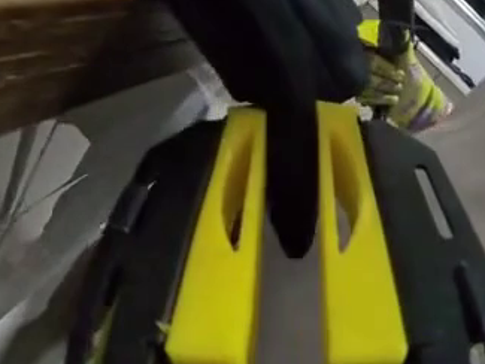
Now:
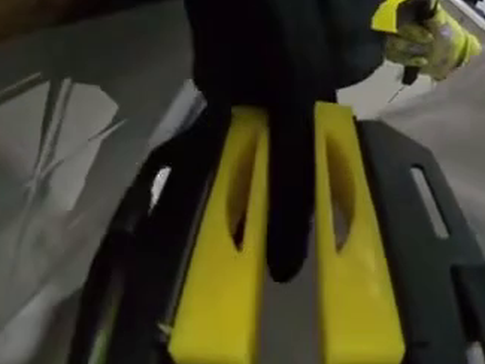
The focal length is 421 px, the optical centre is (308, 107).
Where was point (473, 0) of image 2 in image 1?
[449, 57]
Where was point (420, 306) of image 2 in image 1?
on the gripper
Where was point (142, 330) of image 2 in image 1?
on the gripper
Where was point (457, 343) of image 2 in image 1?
on the gripper
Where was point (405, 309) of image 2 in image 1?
on the gripper
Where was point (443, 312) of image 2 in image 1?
on the gripper
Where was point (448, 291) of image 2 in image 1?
on the gripper
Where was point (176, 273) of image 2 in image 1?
on the gripper
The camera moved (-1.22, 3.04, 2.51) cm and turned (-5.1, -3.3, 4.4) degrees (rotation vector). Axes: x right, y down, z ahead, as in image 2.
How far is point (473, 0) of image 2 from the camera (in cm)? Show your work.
In image 1: (449, 57)
Lens distortion: too large to triangulate
Depth by eye ≈ 144.7 cm
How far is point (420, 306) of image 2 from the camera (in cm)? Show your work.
In image 1: it moves with the camera, so can't triangulate
Depth by eye ≈ 6.9 cm
